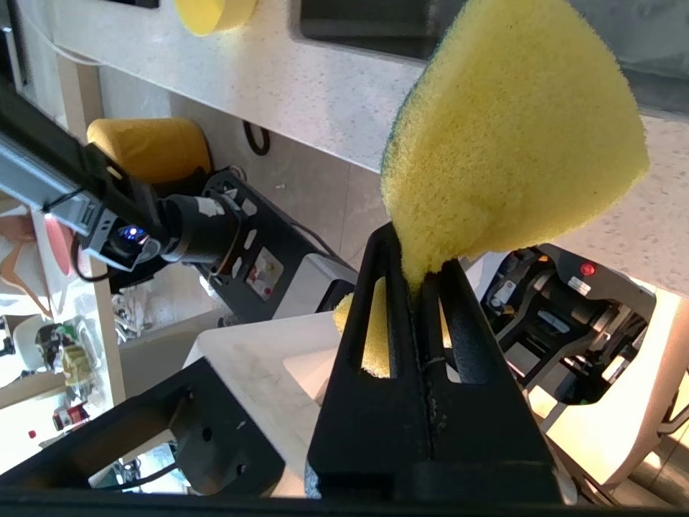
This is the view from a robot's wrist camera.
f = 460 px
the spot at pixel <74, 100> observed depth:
107.8 cm.
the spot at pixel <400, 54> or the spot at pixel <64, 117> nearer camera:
The spot at pixel <400, 54>.
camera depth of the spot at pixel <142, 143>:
208.3 cm.
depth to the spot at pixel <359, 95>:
41.9 cm.
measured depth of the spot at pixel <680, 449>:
109.1 cm.
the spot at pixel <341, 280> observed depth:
53.2 cm.
